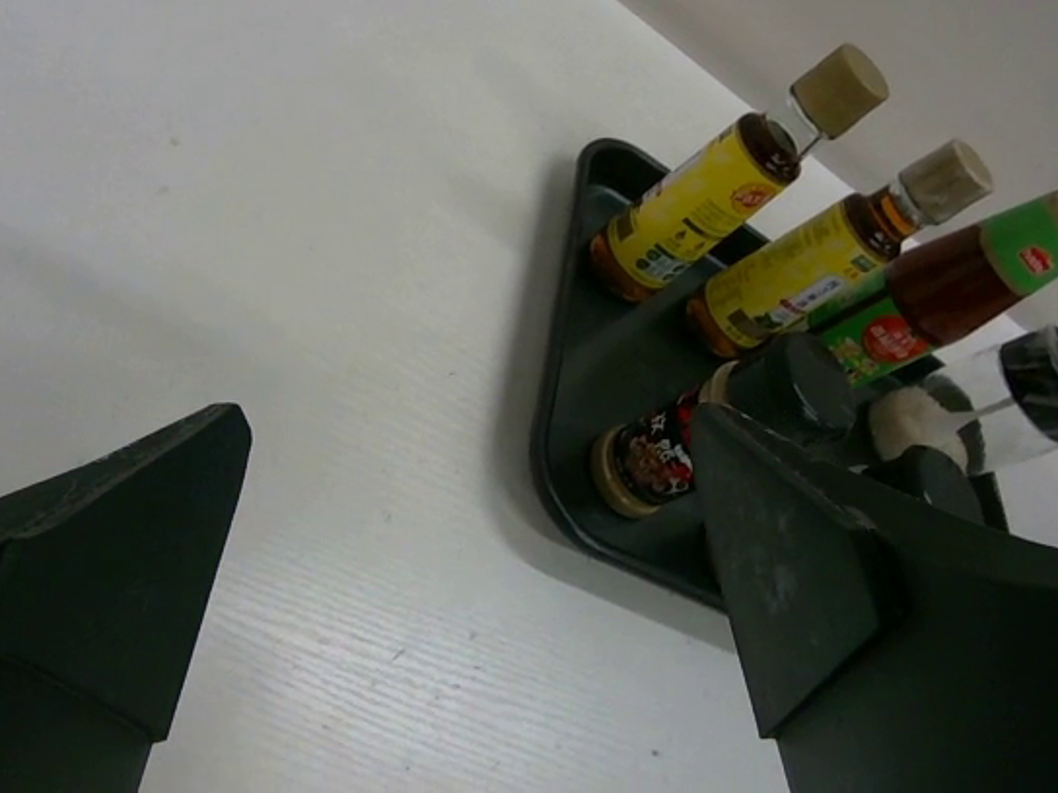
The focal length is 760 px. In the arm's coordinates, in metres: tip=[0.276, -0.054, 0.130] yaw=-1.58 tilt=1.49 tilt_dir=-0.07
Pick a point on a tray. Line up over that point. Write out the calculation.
Tray: pixel (623, 360)
Spot straight below the gripper: (260, 575)
Gap right in the image ≈ 0.160 m
Gap up in the image ≈ 0.128 m
Image right, in the arm's axes = (cos(yaw), sin(yaw)) = (cos(-1.58), sin(-1.58)) = (-0.009, -1.000)
Image up, in the arm's axes = (-sin(yaw), cos(yaw)) = (1.000, -0.009)
Move = gap right × image right + gap up × image up = 0.160 × (-0.009, -1.000) + 0.128 × (1.000, -0.009) = (0.127, -0.161) m
New position = tip + move = (0.276, -0.054) + (0.127, -0.161) = (0.403, -0.215) m
Distance to move = √(0.127² + (-0.161)²) = 0.205 m
Already lined up (within 0.02 m)? 0.205 ≥ 0.02, so no
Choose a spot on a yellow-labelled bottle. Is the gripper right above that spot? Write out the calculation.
Yellow-labelled bottle: pixel (648, 243)
Spot straight below the gripper: (260, 575)
Gap right in the image ≈ 0.147 m
Gap up in the image ≈ 0.169 m
Image right, in the arm's axes = (cos(yaw), sin(yaw)) = (cos(-1.58), sin(-1.58)) = (-0.009, -1.000)
Image up, in the arm's axes = (-sin(yaw), cos(yaw)) = (1.000, -0.009)
Move = gap right × image right + gap up × image up = 0.147 × (-0.009, -1.000) + 0.169 × (1.000, -0.009) = (0.168, -0.149) m
New position = tip + move = (0.276, -0.054) + (0.168, -0.149) = (0.444, -0.203) m
Distance to move = √(0.168² + (-0.149)²) = 0.225 m
Lined up (within 0.02 m)? 0.225 ≥ 0.02, so no
